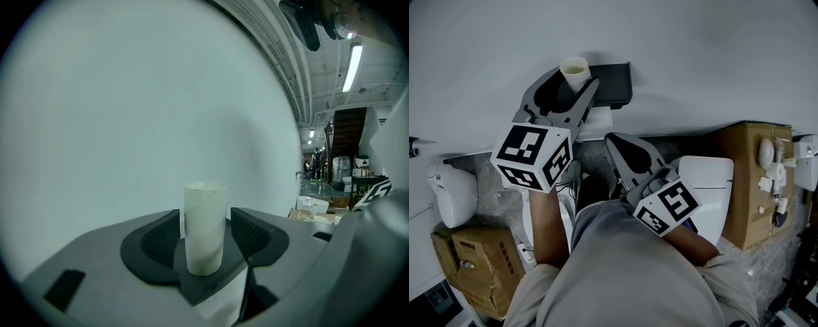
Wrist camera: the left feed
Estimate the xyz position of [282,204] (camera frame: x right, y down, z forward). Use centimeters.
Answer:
(51.0, 26.9, 53.0)

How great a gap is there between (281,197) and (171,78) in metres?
0.72

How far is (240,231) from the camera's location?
2.78 inches

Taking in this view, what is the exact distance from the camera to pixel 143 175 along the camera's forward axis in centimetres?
11.3

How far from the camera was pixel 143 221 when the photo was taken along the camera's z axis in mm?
57

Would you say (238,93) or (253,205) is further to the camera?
(253,205)

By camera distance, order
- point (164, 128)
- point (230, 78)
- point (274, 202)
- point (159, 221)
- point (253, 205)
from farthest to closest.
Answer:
point (274, 202) > point (253, 205) > point (230, 78) > point (164, 128) > point (159, 221)

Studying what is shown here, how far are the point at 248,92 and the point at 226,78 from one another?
111 millimetres

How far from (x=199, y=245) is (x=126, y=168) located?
11.5 centimetres

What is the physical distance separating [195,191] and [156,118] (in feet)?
0.37

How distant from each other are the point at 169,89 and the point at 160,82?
0.061 feet

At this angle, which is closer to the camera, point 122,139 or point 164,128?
point 122,139

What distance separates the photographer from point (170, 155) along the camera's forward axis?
5.34 inches

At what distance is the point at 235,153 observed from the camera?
224 millimetres

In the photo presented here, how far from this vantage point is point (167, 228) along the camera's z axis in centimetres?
6.2

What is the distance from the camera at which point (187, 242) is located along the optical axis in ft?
0.28

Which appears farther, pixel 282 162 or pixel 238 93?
pixel 282 162

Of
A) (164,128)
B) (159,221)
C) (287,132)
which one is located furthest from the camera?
(287,132)

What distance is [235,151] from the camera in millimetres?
223

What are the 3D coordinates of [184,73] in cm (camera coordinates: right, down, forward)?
(-3.6, -16.6, 14.3)

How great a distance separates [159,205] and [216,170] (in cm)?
11.7

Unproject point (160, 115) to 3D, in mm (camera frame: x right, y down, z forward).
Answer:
(-62, -67, 124)

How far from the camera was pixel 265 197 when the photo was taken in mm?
350
